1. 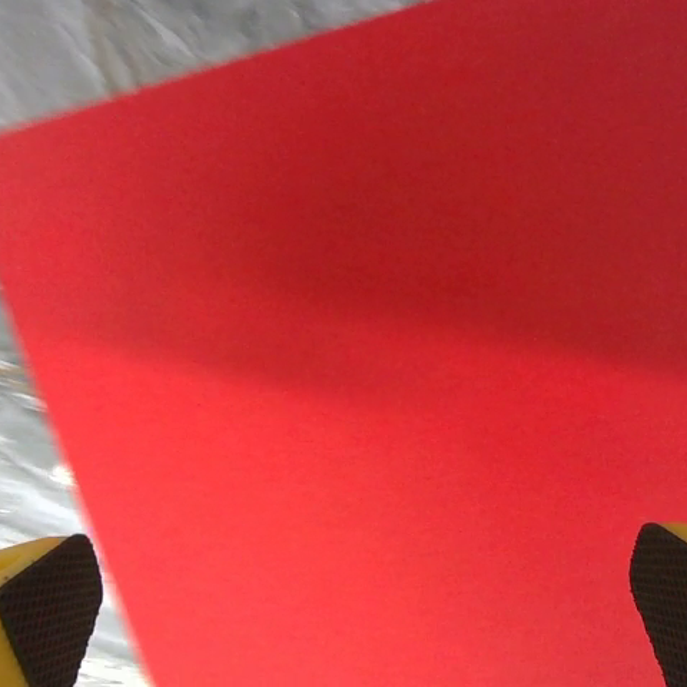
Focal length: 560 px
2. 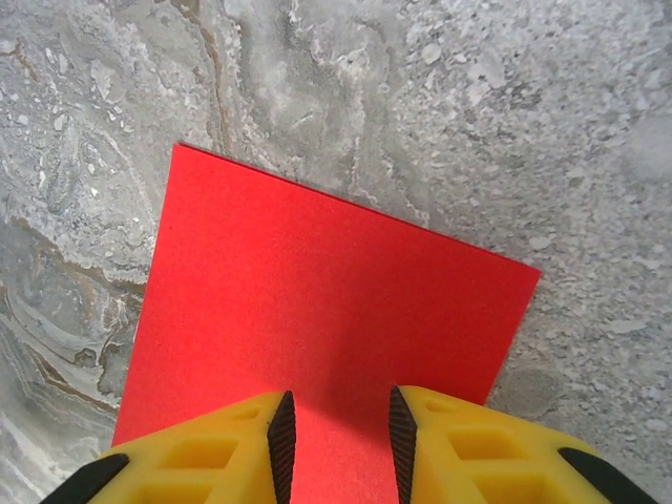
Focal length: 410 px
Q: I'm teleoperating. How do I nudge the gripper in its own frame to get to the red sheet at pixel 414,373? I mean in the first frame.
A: Right 1.3 cm, then up 0.7 cm, then forward 5.2 cm.
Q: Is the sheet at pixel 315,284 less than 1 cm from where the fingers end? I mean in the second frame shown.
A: Nope.
